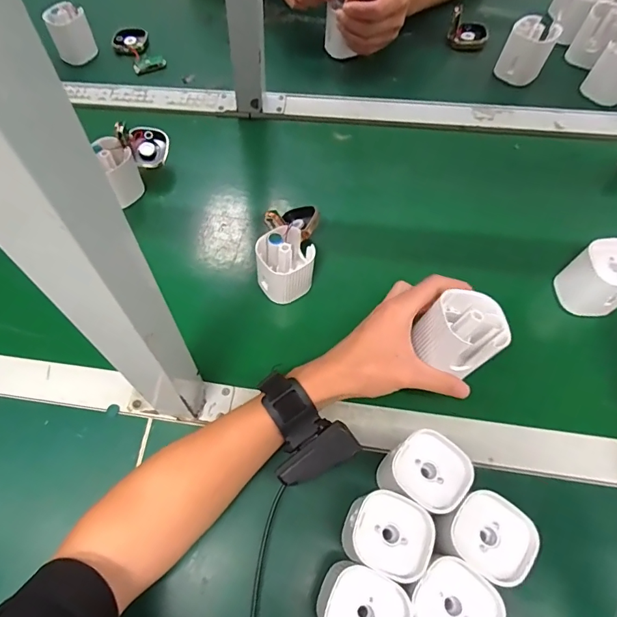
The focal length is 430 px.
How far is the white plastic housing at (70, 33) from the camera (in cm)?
66.9
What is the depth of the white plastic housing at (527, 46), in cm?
60.6
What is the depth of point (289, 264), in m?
0.429
